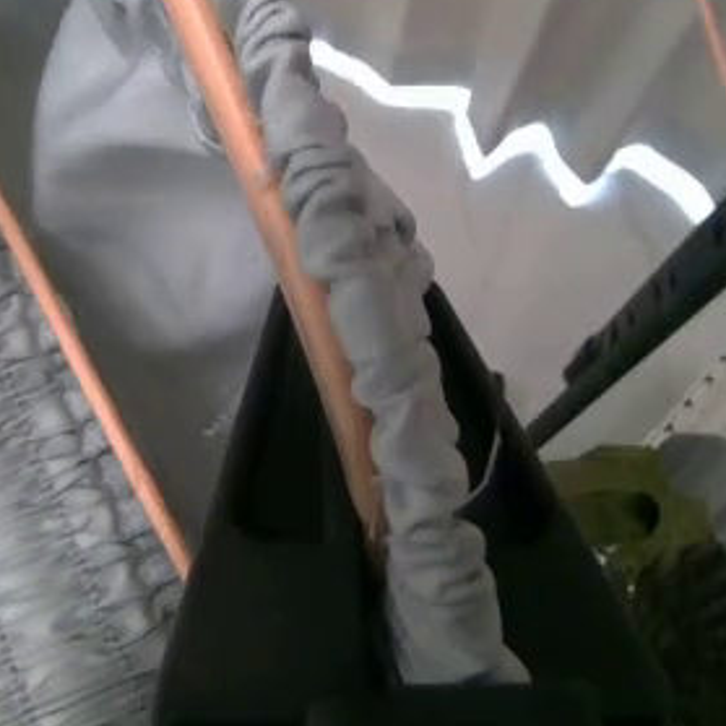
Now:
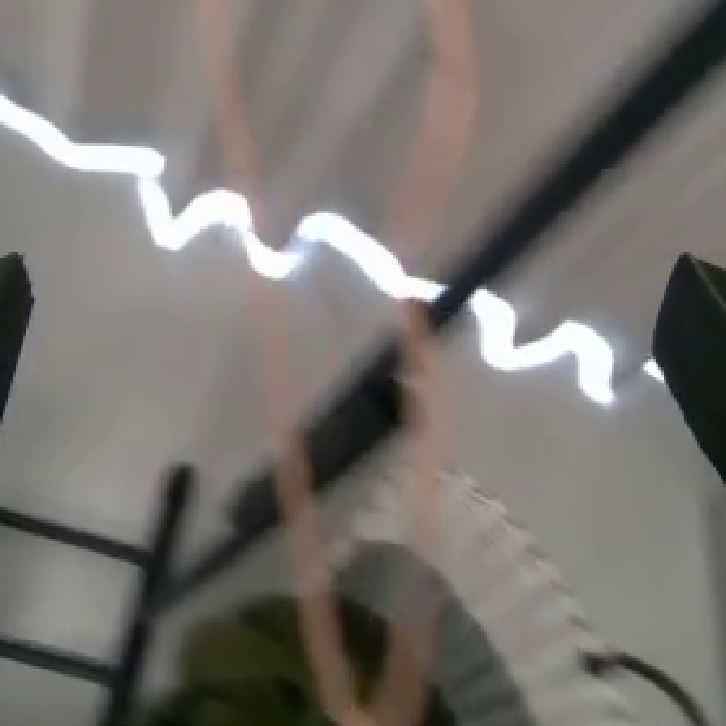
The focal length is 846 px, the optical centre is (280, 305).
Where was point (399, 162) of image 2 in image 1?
[722, 84]
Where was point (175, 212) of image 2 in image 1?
[488, 145]
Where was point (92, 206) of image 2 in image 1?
[408, 141]
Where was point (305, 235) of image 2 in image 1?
[615, 165]
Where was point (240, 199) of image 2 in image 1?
[547, 132]
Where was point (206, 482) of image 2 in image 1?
[526, 383]
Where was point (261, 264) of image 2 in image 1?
[569, 194]
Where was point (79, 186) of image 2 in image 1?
[396, 122]
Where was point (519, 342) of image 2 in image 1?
out of view
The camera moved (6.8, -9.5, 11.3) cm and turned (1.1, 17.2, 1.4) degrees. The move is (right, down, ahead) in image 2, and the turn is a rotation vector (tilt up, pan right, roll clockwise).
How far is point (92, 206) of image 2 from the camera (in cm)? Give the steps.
In image 1: (408, 141)
Lens distortion: small
Corrected for the turn = (408, 141) rotated by (-1.1, -17.2, -1.4) degrees = (148, 158)
Parallax in x = 148 - 92 = 56 px
Pixels from centre = 148 - 280 = -132 px
Depth = (focal length * move right - pixels from centre * move ahead) / parallax = (846 * 6.8 - (-132) * 11.3) / 56 = (5752.8 - (-1491.6)) / 56 = 7244.4 / 56 = 129.4 cm
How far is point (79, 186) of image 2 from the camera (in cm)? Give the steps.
In image 1: (396, 122)
Lens distortion: small
Corrected for the turn = (396, 122) rotated by (-1.1, -17.2, -1.4) degrees = (136, 139)
Parallax in x = 136 - 79 = 57 px
Pixels from centre = 136 - 280 = -144 px
Depth = (focal length * move right - pixels from centre * move ahead) / parallax = (846 * 6.8 - (-144) * 11.3) / 57 = (5752.8 - (-1627.2)) / 57 = 7380 / 57 = 129.5 cm
